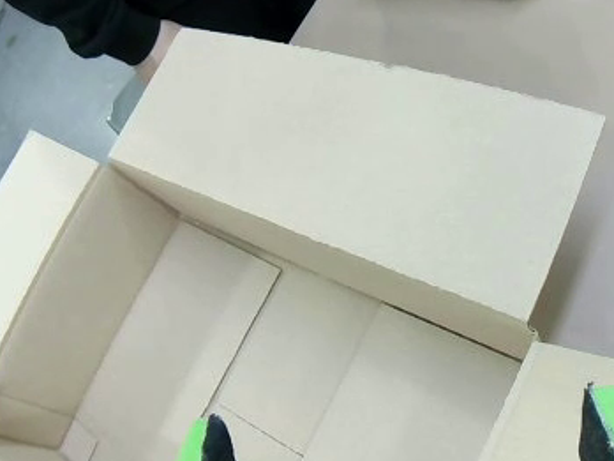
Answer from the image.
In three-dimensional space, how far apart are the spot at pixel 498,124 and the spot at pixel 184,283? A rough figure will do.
~306 millimeters
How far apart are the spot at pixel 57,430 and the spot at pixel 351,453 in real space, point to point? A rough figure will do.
~282 millimeters
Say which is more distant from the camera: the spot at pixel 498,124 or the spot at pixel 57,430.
the spot at pixel 57,430
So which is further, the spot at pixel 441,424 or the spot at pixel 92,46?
the spot at pixel 92,46
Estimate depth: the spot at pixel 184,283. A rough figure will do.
~537 millimeters
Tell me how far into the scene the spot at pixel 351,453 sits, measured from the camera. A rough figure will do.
~415 millimeters
